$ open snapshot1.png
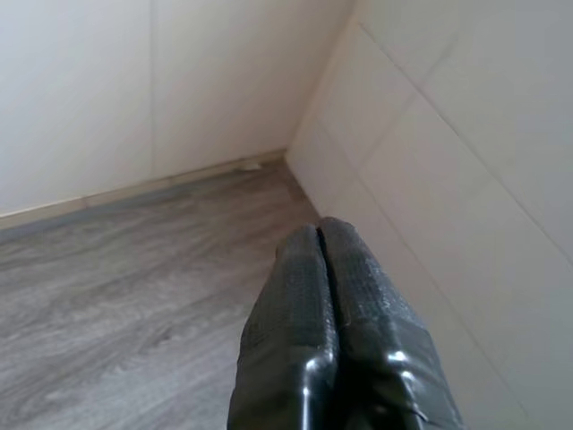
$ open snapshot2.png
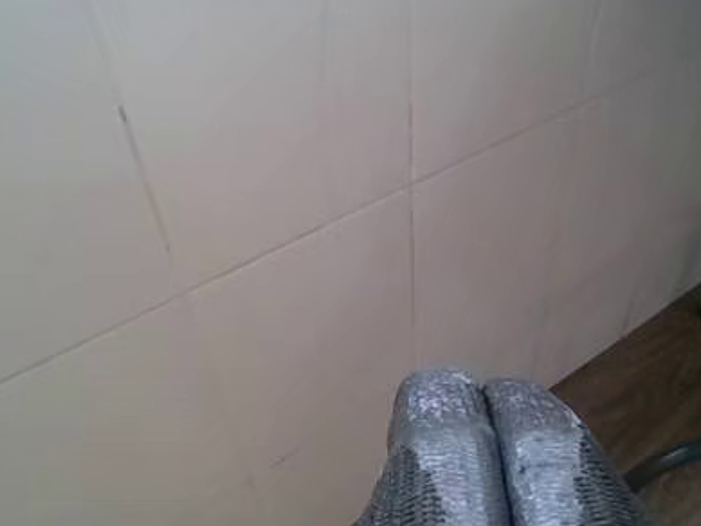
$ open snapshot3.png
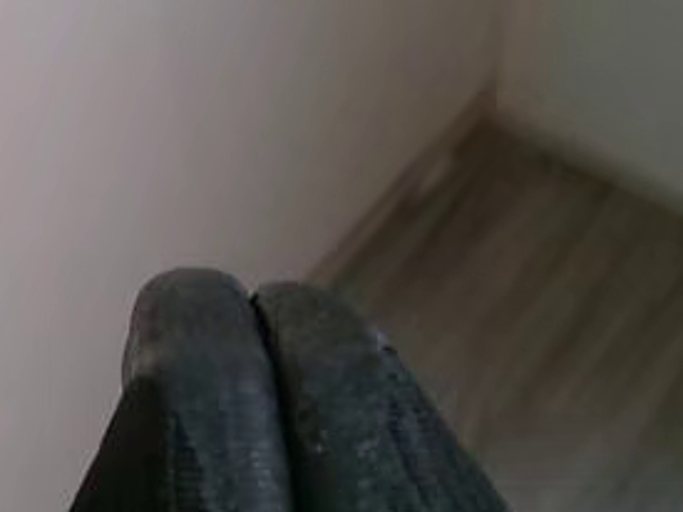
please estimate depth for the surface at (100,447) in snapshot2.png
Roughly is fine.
53 cm, roughly.
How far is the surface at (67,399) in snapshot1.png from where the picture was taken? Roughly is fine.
Around 61 cm.
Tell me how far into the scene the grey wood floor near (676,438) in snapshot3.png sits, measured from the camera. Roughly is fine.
Somewhere near 88 cm.
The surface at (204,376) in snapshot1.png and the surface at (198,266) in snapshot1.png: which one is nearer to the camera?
Closer: the surface at (204,376) in snapshot1.png
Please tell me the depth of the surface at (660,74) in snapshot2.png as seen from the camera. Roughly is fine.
That's 67 cm.
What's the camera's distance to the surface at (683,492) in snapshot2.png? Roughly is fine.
Roughly 79 cm.
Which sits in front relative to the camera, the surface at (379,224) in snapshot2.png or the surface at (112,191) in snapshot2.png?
The closer one is the surface at (112,191) in snapshot2.png.
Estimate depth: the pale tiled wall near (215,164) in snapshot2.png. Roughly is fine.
It's about 45 cm away.
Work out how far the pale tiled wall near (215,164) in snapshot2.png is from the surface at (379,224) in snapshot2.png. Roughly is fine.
15 cm
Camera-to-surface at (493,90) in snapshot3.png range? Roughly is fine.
Estimated at 102 cm.
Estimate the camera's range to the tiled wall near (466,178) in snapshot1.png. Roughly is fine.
I'd estimate 59 cm.
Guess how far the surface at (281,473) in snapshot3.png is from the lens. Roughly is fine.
About 6 cm.
